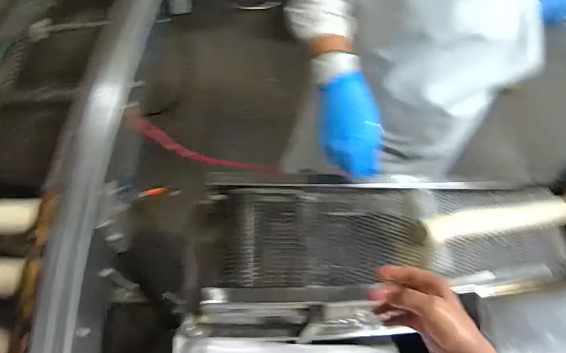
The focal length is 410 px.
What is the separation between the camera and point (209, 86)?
1.513 m

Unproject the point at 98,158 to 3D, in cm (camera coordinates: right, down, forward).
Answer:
(-30.3, -2.8, 61.5)

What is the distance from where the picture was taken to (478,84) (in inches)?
25.11

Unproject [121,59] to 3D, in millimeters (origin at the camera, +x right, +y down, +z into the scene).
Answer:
(-321, -233, 738)

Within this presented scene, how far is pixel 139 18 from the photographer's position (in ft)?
2.711

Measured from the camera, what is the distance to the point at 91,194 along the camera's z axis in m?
0.580

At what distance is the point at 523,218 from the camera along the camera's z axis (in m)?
0.652

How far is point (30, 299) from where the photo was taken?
43.7cm

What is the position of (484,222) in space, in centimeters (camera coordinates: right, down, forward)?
(36.1, 8.5, 65.7)

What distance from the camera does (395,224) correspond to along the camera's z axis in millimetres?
622

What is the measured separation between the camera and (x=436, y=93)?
65.1 cm

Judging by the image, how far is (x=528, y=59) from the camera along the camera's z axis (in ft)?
1.966
